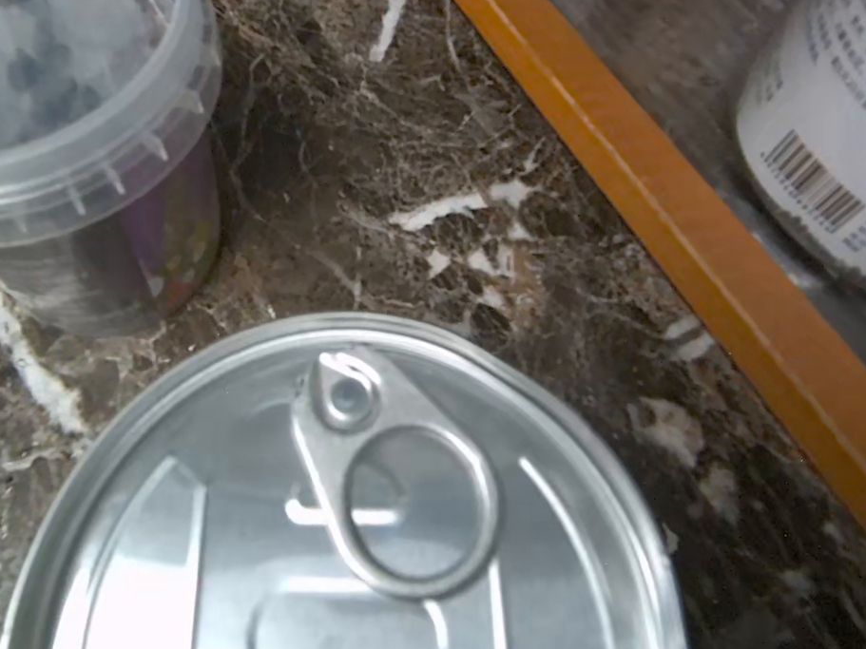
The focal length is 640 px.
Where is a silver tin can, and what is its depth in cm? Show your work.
Position in the image: (346, 606)
Edge pixels: (22, 573), (671, 573)
Apparent size = 671 - 22 = 649 px
Real size ~ 7.3 cm
Depth = focal length * real size / apparent size = 640 * 7.3 / 649 = 7.2 cm
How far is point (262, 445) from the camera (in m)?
0.08
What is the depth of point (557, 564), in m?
0.07
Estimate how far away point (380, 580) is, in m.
0.07
